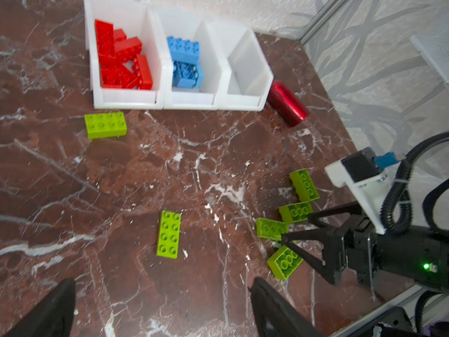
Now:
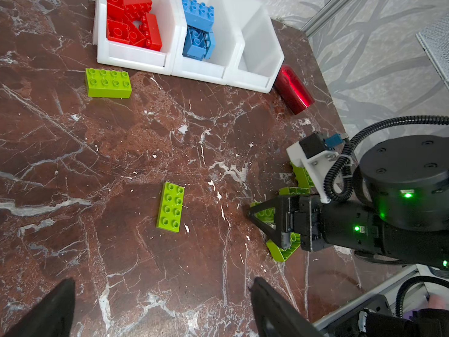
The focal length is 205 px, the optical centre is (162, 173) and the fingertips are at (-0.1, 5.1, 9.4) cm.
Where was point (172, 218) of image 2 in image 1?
[170, 245]
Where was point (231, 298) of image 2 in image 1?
[232, 319]
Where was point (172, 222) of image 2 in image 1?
[170, 249]
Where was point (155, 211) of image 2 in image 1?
[154, 239]
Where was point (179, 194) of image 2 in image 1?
[176, 222]
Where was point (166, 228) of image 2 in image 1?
[165, 255]
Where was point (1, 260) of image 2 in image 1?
[18, 297]
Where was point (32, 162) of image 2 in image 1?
[42, 205]
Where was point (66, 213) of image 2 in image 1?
[72, 249]
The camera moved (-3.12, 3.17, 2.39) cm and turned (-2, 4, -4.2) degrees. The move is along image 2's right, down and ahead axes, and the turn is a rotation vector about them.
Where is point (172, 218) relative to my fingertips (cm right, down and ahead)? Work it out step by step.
In image 1: (170, 245)
Lens distortion: small
Corrected for the turn = (170, 245) rotated by (2, -4, 4.2) degrees = (151, 237)
Disparity in x = 151 - 172 = -21 px
Pixels from centre = 151 - 162 = -11 px
Depth = (focal length * move right - pixels from centre * move ahead) / disparity = (205 * (-3.12) - (-11) * 2.39) / (-21) = (-639.6 - (-26.29)) / (-21) = -613.31 / (-21) = 29.2 cm
Right of the camera: about 1.4 cm
Down from the camera: about 5.9 cm
Offset = (right, down, depth) - fingertips = (1.4, 5.9, 29.2) - (-0.1, 5.1, 9.4) = (1.5, 0.8, 19.8) cm
Is that point where the fingertips would close? no
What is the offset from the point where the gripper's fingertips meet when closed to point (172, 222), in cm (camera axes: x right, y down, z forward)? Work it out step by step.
In image 1: (170, 249)
Lens distortion: small
Corrected for the turn = (170, 249) rotated by (2, -4, 4.2) degrees = (150, 241)
Disparity in x = 150 - 172 = -22 px
Pixels from centre = 150 - 162 = -12 px
Depth = (focal length * move right - pixels from centre * move ahead) / disparity = (205 * (-3.12) - (-12) * 2.39) / (-22) = (-639.6 - (-28.68)) / (-22) = -610.92 / (-22) = 27.8 cm
Right of the camera: about 1.3 cm
Down from the camera: about 6.1 cm
Offset = (right, down, depth) - fingertips = (1.3, 6.1, 27.8) - (-0.1, 5.1, 9.4) = (1.4, 1.0, 18.4) cm
Is that point where the fingertips would close? no
